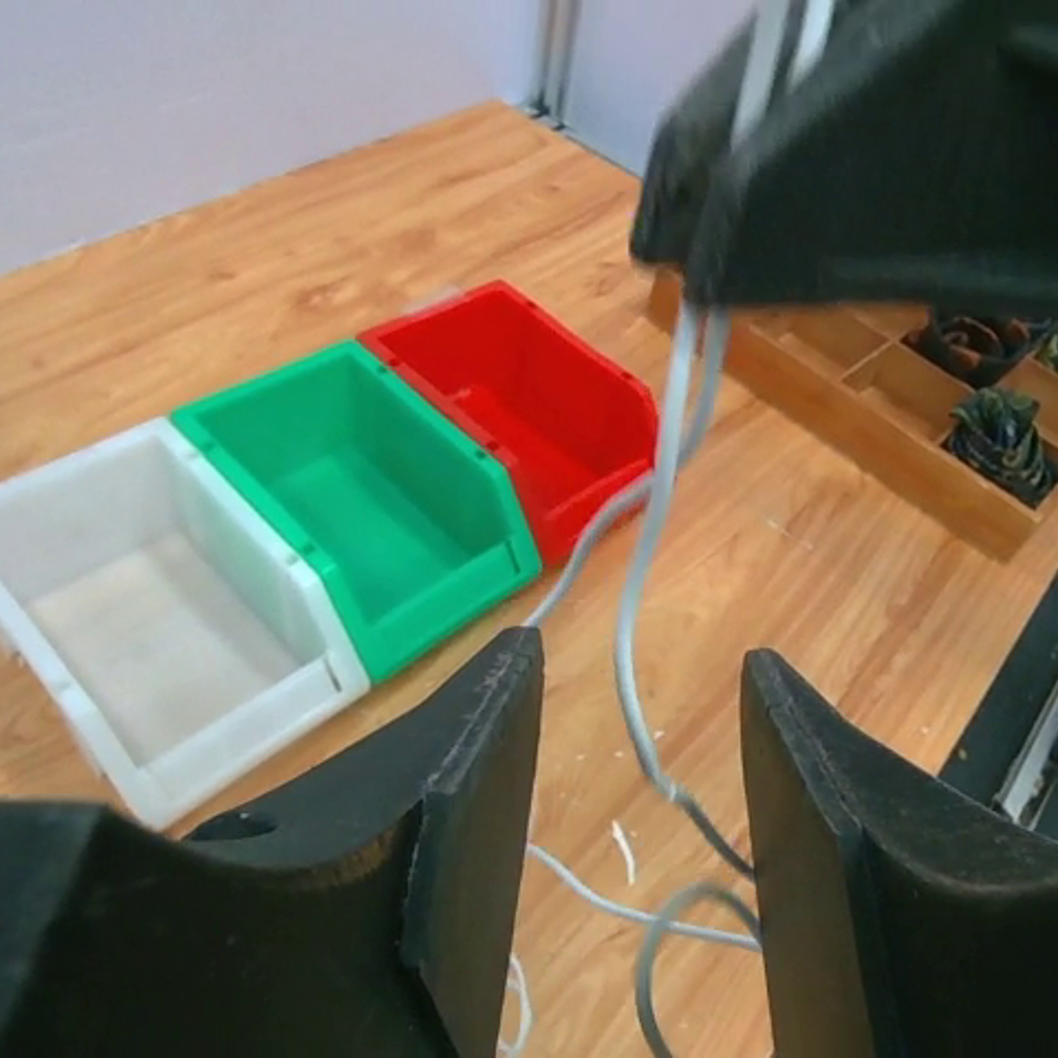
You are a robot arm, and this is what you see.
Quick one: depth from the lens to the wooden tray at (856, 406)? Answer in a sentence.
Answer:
Measured from the camera, the wooden tray at (856, 406) is 69.4 centimeters away.
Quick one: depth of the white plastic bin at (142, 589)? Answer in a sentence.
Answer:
Measured from the camera, the white plastic bin at (142, 589) is 52.3 centimeters away.
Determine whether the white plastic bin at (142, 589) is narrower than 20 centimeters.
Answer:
Yes.
